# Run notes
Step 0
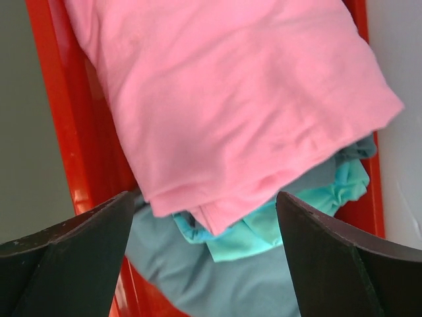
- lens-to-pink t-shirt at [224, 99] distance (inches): 8.0
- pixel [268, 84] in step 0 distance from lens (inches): 7.9
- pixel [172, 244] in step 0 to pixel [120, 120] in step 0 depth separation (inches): 1.9
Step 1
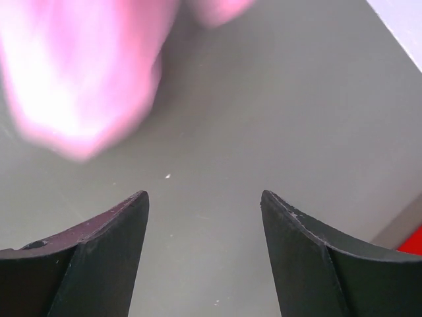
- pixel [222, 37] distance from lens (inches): 14.1
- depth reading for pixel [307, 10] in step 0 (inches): 7.8
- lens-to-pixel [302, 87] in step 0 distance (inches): 7.7
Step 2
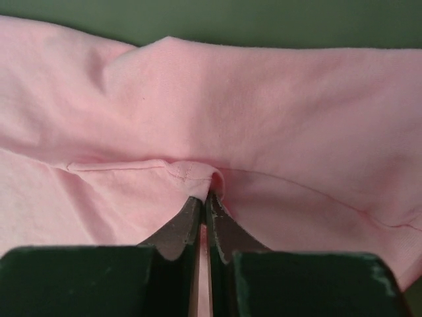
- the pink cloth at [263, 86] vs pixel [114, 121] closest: pink cloth at [263, 86]
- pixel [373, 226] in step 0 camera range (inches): 11.3
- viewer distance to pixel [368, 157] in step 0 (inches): 9.7
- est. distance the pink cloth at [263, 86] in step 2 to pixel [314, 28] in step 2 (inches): 1.3
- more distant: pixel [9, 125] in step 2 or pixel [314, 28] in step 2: pixel [9, 125] in step 2
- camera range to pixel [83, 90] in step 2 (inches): 6.8
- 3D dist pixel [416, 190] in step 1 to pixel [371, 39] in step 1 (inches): 9.4
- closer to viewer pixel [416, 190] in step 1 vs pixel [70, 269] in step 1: pixel [70, 269] in step 1
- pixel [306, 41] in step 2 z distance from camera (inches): 4.7
